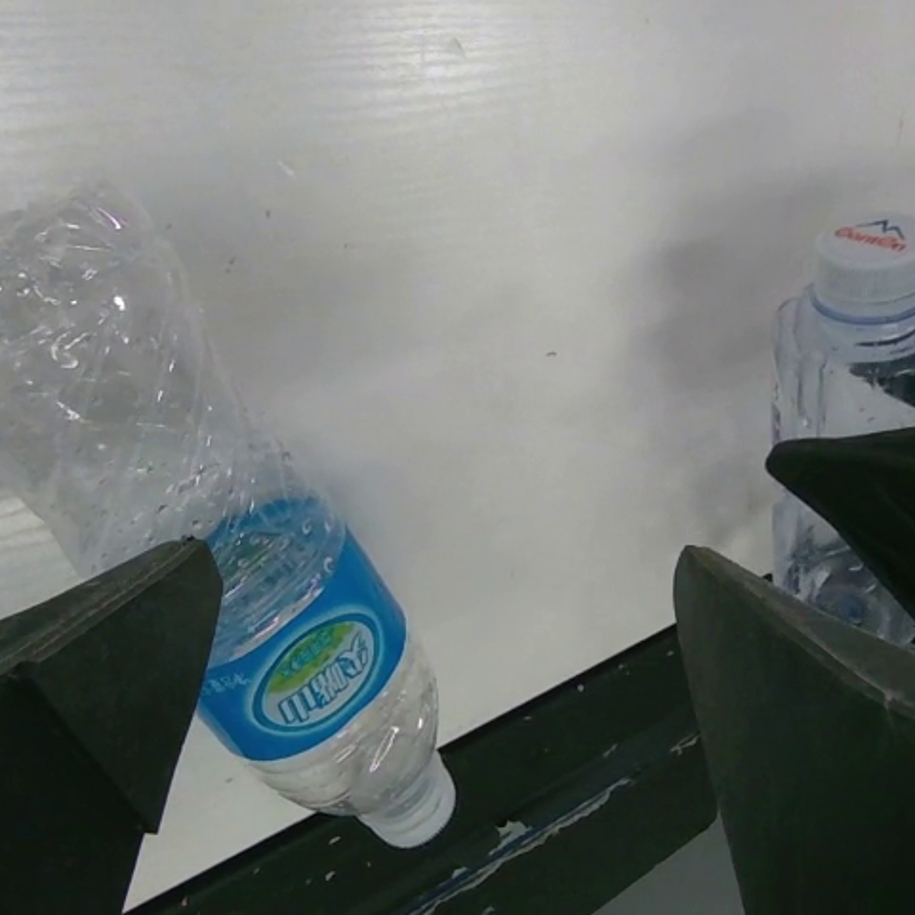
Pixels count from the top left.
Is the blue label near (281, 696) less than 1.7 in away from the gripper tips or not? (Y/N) N.
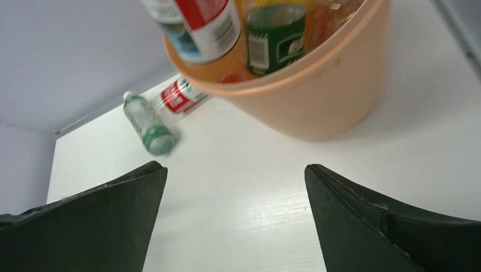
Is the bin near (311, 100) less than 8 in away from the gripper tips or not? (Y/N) Y.
